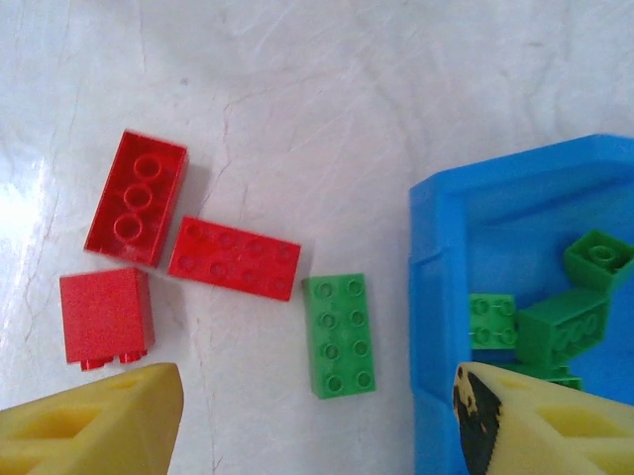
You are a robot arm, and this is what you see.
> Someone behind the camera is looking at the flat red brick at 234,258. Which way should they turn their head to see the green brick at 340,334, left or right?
Right.
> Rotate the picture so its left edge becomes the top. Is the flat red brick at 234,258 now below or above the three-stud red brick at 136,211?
Below.
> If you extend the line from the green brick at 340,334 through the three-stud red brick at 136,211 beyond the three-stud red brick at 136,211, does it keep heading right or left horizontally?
Left.
